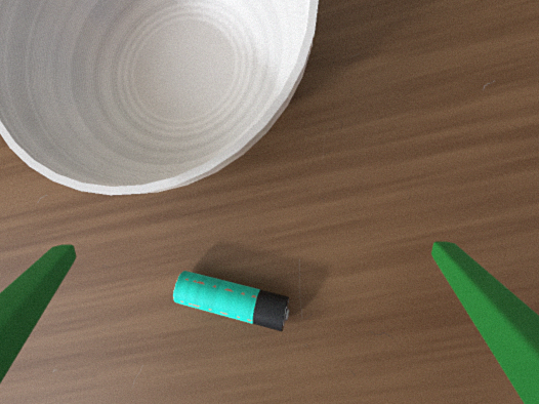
The distance from the camera to the battery is 15.2 centimetres.
Measured against the claw, the bowl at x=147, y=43 lies left.
Along the gripper's pointing direction, the bowl lies ahead of the fingertips by 11.9 centimetres.
On the wrist cam picture, the battery is away from where the fingers aim, vertically, by 4.9 centimetres down.
